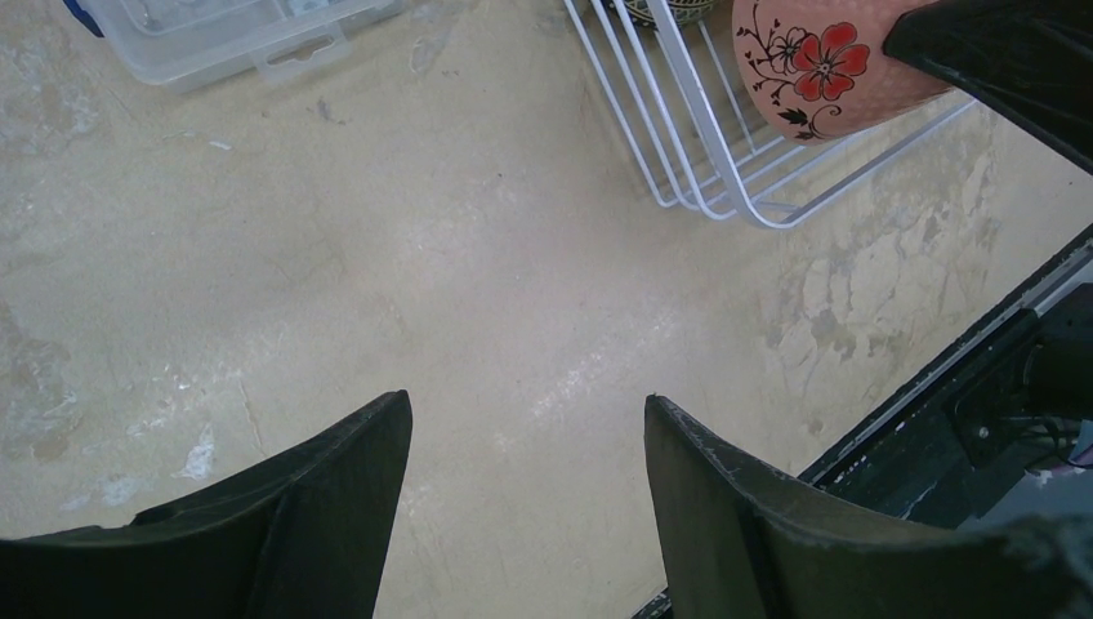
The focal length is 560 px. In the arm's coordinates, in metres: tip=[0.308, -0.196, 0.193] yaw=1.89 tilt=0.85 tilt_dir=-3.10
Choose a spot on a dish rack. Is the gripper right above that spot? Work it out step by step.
Dish rack: pixel (722, 167)
Spot straight below the gripper: (444, 343)
Offset right in the image ≈ 0.113 m
Offset up in the image ≈ 0.088 m
Image right, in the arm's axes = (cos(yaw), sin(yaw)) = (cos(1.89), sin(1.89)) = (-0.314, 0.949)
Image up, in the arm's axes = (-sin(yaw), cos(yaw)) = (-0.949, -0.314)
Move = offset right · image right + offset up · image up = 0.113 · (-0.314, 0.949) + 0.088 · (-0.949, -0.314) = (-0.119, 0.080) m
Goal = tip + move = (0.308, -0.196) + (-0.119, 0.080) = (0.189, -0.116) m
Distance to move = √((-0.119)² + 0.080²) = 0.143 m
Lined up (within 0.02 m)? 0.143 ≥ 0.02, so no
